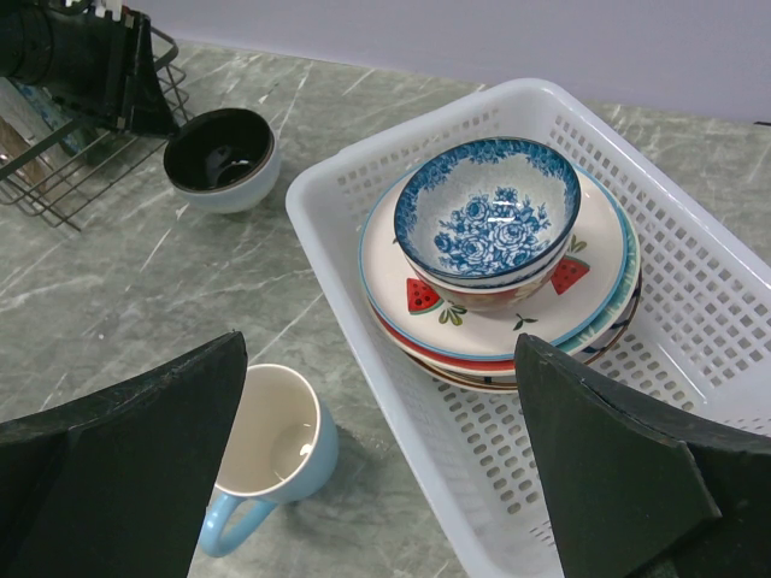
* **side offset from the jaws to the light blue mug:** 8.7 centimeters to the left
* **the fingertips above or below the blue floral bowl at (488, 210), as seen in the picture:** Below
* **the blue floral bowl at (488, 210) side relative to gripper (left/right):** Right
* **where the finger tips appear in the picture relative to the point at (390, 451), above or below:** Above
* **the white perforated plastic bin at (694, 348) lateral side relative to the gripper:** Right
